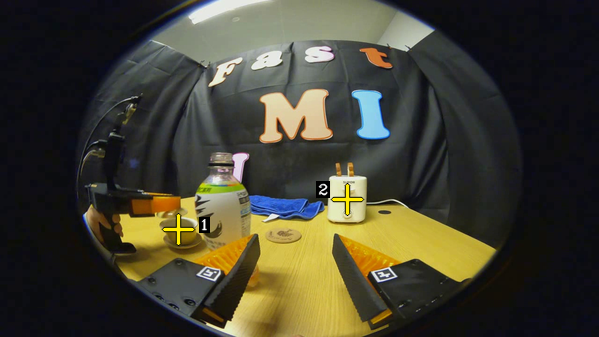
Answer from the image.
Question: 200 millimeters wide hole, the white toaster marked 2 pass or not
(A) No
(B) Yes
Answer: (B) Yes

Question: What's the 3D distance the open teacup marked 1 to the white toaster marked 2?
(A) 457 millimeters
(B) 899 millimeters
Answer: (A) 457 millimeters

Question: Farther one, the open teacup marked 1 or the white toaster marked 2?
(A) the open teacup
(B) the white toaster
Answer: (B) the white toaster

